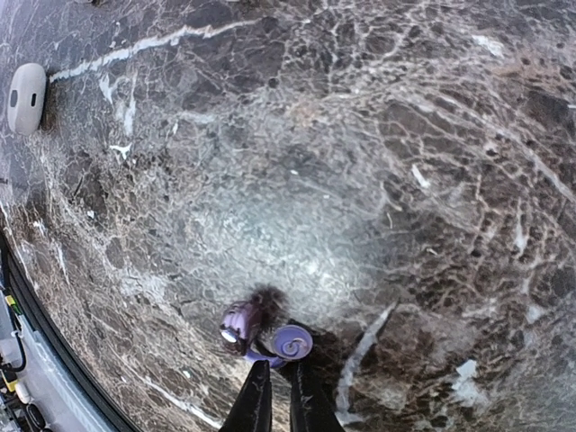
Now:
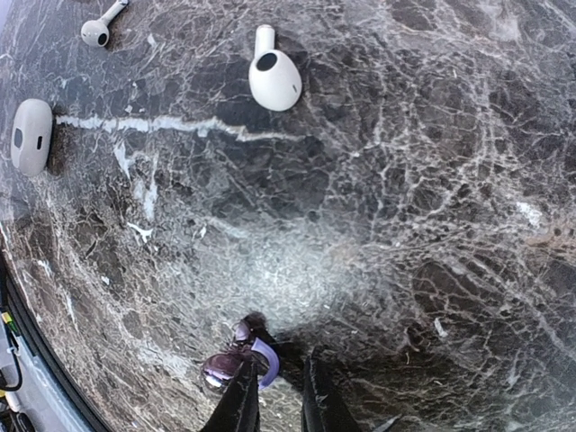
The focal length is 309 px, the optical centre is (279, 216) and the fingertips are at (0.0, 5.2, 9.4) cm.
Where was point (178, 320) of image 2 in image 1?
[154, 232]
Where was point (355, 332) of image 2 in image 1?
[327, 197]
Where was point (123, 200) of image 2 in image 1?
[106, 125]
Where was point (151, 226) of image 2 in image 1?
[130, 140]
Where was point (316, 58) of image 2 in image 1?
out of view
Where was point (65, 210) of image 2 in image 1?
[56, 158]
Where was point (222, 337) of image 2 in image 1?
[195, 237]
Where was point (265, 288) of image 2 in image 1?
[232, 167]
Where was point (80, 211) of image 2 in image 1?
[69, 153]
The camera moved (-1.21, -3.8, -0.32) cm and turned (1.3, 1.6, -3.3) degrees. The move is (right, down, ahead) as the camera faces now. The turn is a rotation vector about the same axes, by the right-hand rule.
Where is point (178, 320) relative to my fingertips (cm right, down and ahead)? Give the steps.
Same point in image 1: (154, 232)
Lens distortion: too large to triangulate
Estimated depth ≈ 12.1 cm
Right of the camera ≈ -4.3 cm
Down from the camera ≈ 4.4 cm
Offset = (right, down, depth) - fingertips = (-4.3, 4.4, 12.1) - (0.0, 5.2, 9.4) = (-4.3, -0.8, 2.7) cm
Would the fingertips close on that exact spot? no
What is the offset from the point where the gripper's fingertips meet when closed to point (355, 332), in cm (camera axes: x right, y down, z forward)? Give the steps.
Same point in image 1: (327, 197)
Lens distortion: small
With the camera's turn undone = (327, 197) rotated by (-1.3, -1.6, 3.3) degrees = (319, 207)
Parallax in y = 207 - 332 = -125 px
Pixels from centre = 207 - 216 = -9 px
Depth = (focal length * move down - pixels from centre * move ahead) / parallax = (309 * (-3.8) - (-9) * (-0.32)) / (-125) = (-1174.2 - 2.88) / (-125) = -1177.08 / (-125) = 9.4 cm
Right of the camera ≈ 2.5 cm
Down from the camera ≈ 3.8 cm
Offset = (right, down, depth) - fingertips = (2.5, 3.8, 9.4) - (0.0, 5.2, 9.4) = (2.5, -1.4, 0.0) cm
Would the fingertips close on that exact spot? maybe
